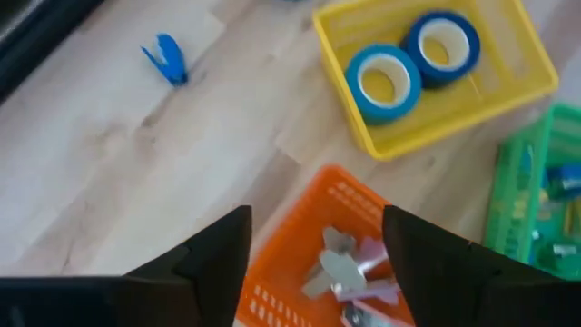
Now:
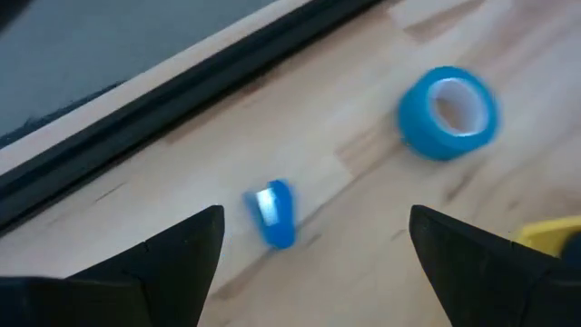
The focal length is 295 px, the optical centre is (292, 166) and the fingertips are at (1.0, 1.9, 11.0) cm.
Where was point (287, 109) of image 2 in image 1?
out of view
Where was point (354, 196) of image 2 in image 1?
[229, 39]
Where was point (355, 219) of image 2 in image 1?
[232, 55]
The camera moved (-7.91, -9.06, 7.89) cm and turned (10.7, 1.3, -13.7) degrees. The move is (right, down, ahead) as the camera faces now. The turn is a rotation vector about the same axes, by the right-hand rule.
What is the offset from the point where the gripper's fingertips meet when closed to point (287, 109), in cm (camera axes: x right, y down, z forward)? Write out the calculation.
Same point in image 1: out of view, so can't triangulate
Depth ≈ 20.1 cm
Right of the camera = (x - centre x) × depth / focal length = (287 - 292) × 20.1 / 295 = -0.3 cm
Down from the camera = (y - centre y) × depth / focal length = (109 - 166) × 20.1 / 295 = -3.9 cm
From the fingertips = (right, down, depth) - fingertips = (-0.3, -3.9, 20.1) - (1.0, 1.9, 11.0) = (-1.3, -5.8, 9.1) cm
Is that point where the fingertips would close? no
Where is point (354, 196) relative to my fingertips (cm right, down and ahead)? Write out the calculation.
Same point in image 1: (229, 39)
Lens distortion: small
Corrected for the turn = (229, 39) rotated by (-10.7, -1.3, 13.7) degrees = (250, 88)
Disparity in y = 88 - 196 = -108 px
Pixels from centre = 88 - 166 = -78 px
Depth = (focal length × move down - pixels from centre × move ahead) / disparity = (295 × (-9.06) - (-78) × 7.89) / (-108) = (-2672.7 - (-615.42)) / (-108) = -2057.28 / (-108) = 19.0 cm
Right of the camera = (x - centre x) × depth / focal length = (354 - 292) × 19.0 / 295 = 4.0 cm
Down from the camera = (y - centre y) × depth / focal length = (196 - 166) × 19.0 / 295 = 1.9 cm
From the fingertips = (right, down, depth) - fingertips = (4.0, 1.9, 19.0) - (1.0, 1.9, 11.0) = (3.0, 0.0, 8.0) cm
Is that point where the fingertips would close? no
